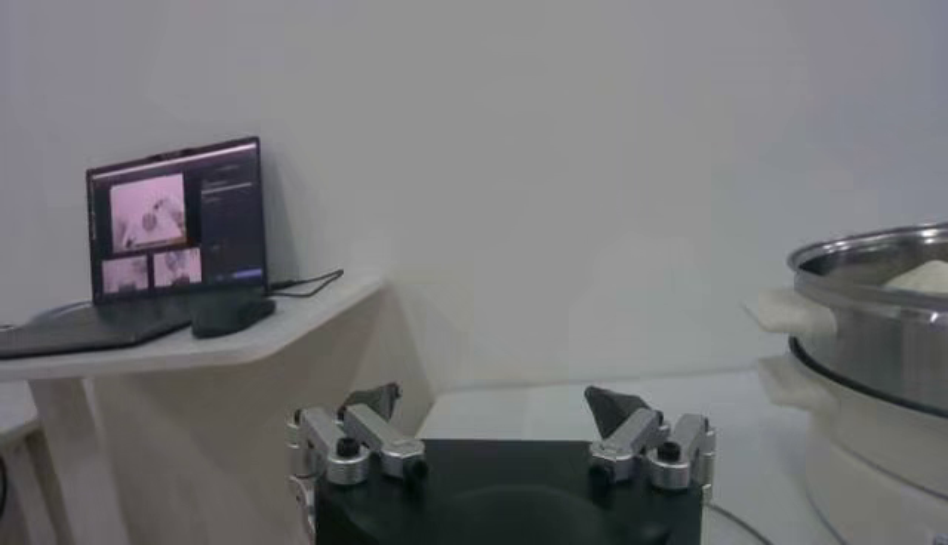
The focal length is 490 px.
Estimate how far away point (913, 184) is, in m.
0.635
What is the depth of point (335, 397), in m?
0.873
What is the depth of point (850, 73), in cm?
63.2
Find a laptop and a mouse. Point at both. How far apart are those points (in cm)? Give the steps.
Laptop: at (175, 203), depth ~ 82.3 cm
Mouse: at (225, 314), depth ~ 54.6 cm
Difference in the image plane ~ 28.3 cm
Depth difference = 82.3 - 54.6 = 27.7 cm
Total distance = sqrt(difference in the image plane**2 + depth difference**2) = sqrt(28.3**2 + 27.7**2) = 39.6 cm
